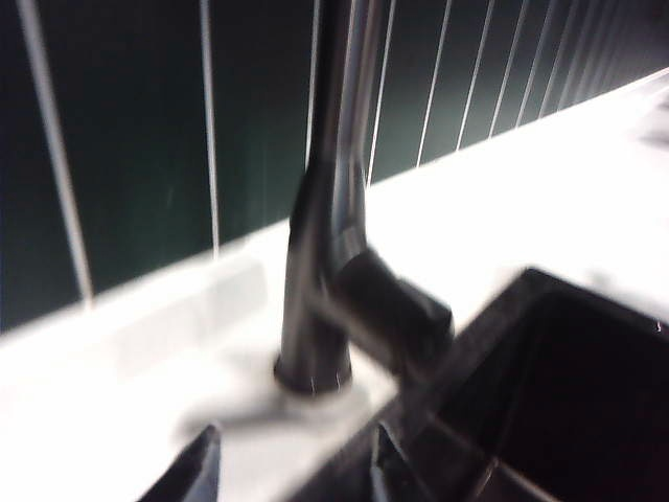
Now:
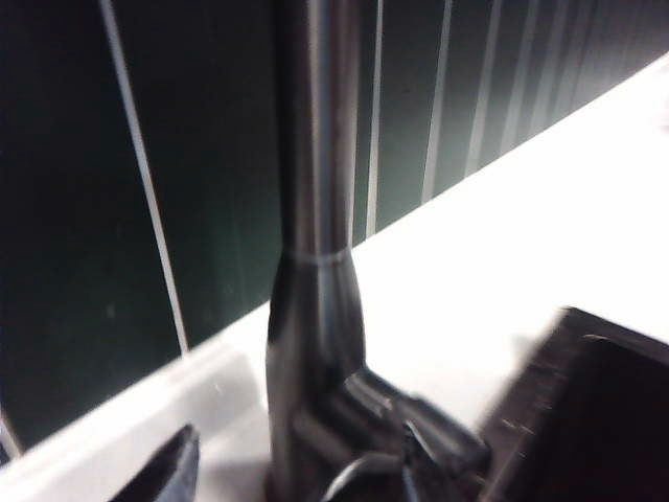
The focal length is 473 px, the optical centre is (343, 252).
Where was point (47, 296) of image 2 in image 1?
[129, 174]
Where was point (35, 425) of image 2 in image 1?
[103, 275]
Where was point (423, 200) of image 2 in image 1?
[416, 164]
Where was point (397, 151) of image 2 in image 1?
[398, 114]
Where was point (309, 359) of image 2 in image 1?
[324, 239]
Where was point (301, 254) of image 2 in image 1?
[326, 154]
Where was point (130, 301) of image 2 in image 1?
[183, 194]
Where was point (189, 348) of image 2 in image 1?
[220, 247]
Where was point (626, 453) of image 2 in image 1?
[569, 387]
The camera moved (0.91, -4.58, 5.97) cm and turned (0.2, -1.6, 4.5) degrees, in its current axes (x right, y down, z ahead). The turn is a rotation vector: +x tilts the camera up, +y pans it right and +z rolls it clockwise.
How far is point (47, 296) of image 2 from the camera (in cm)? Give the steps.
In image 1: (129, 174)
Lens distortion: small
Without the rotation = (129, 174) rotated by (-0.2, 1.6, -4.5) degrees = (140, 193)
Shift in y = 193 - 296 = -103 px
Pixels from centre = 193 - 252 = -59 px
Depth = (focal length · move down - pixels from centre · move ahead) / shift = (473 · (-4.58) - (-59) · 5.97) / (-103) = (-2166.34 - (-352.23)) / (-103) = -1814.11 / (-103) = 17.6 cm
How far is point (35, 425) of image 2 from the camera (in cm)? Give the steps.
In image 1: (103, 275)
Lens distortion: small
Without the rotation = (103, 275) rotated by (-0.2, 1.6, -4.5) degrees = (122, 294)
Shift in y = 294 - 425 = -131 px
Pixels from centre = 294 - 252 = 42 px
Depth = (focal length · move down - pixels from centre · move ahead) / shift = (473 · (-4.58) - 42 · 5.97) / (-131) = (-2166.34 - 250.74) / (-131) = -2417.08 / (-131) = 18.5 cm
